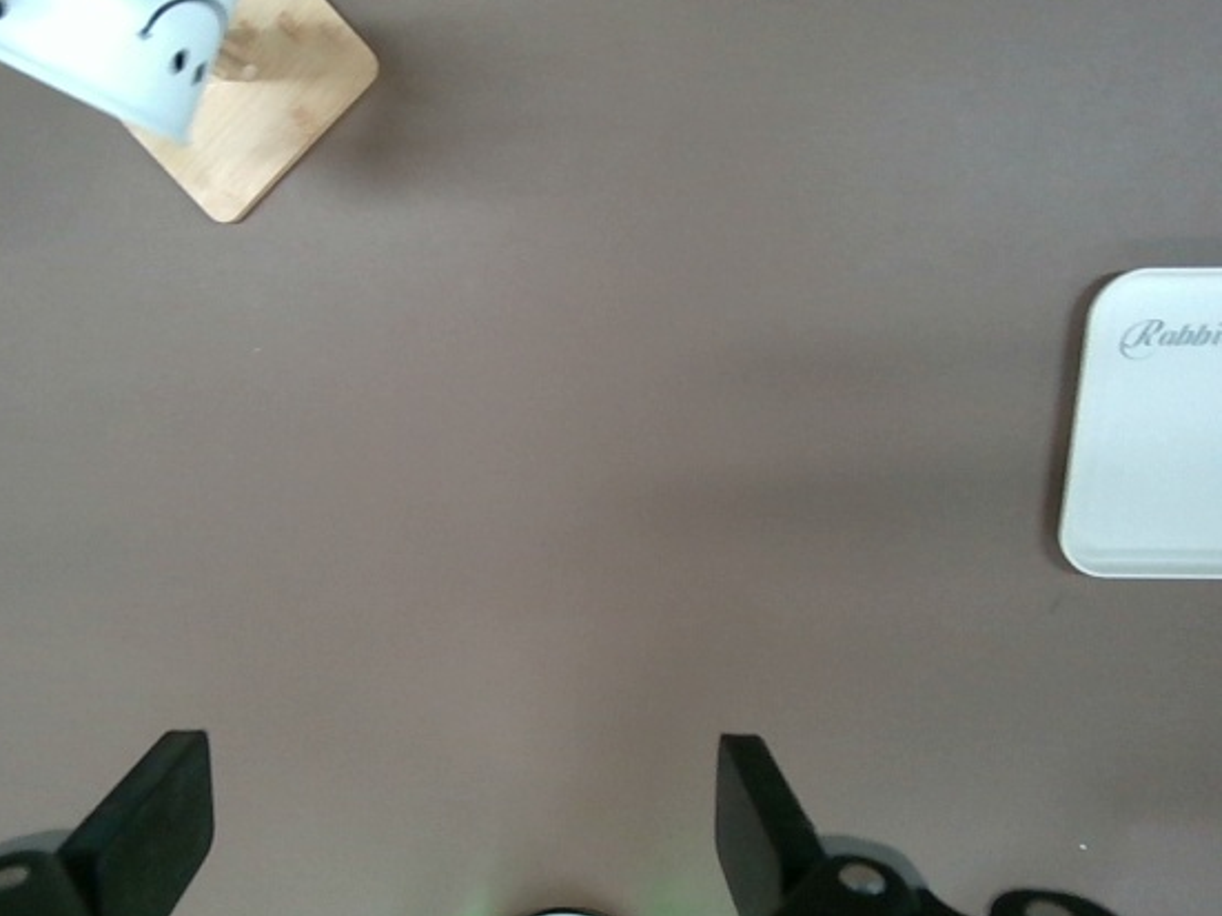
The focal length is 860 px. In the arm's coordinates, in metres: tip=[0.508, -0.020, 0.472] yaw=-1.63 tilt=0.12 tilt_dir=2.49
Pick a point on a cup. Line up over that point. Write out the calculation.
Cup: pixel (120, 29)
Spot straight below the gripper: (547, 419)
Gap right in the picture: about -0.148 m
Gap up in the picture: about 0.194 m
Picture right, in the arm's axes = (cos(yaw), sin(yaw)) = (cos(-1.63), sin(-1.63)) = (-0.059, -0.998)
Picture up, in the arm's axes = (-sin(yaw), cos(yaw)) = (0.998, -0.059)
Move = gap right * picture right + gap up * picture up = -0.148 * (-0.059, -0.998) + 0.194 * (0.998, -0.059) = (0.202, 0.136) m
New position = tip + move = (0.508, -0.020) + (0.202, 0.136) = (0.710, 0.116) m
Length of the move = sqrt(0.202^2 + 0.136^2) = 0.244 m
Already lined up (within 0.02 m)? 0.244 >= 0.02, so no
